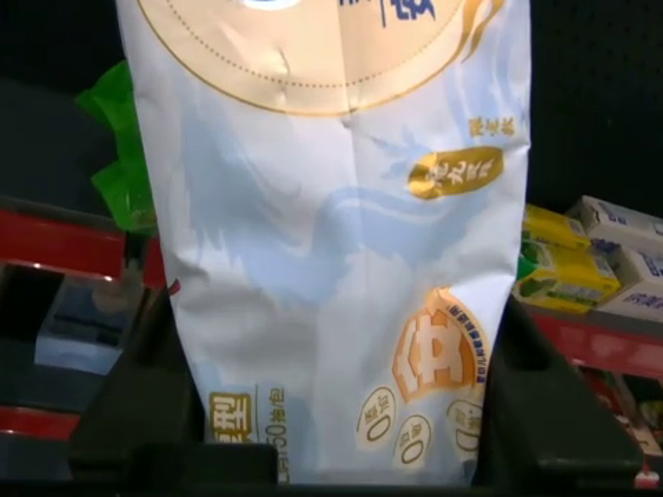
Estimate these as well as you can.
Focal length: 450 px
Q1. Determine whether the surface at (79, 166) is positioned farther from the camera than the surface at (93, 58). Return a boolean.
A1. False

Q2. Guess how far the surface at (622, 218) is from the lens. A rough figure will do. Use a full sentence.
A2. From where the picture was taken, the surface at (622, 218) is about 48cm away.

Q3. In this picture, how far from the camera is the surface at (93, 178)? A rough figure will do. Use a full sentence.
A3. The z-distance from the camera to the surface at (93, 178) is 31cm.

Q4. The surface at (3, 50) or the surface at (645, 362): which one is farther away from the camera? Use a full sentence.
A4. Comparing how far the surface at (3, 50) and the surface at (645, 362) are from the camera, the farther is the surface at (645, 362).

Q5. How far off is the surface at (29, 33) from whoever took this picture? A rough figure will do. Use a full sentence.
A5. Seen from the camera, the surface at (29, 33) lies at a depth of 37cm.

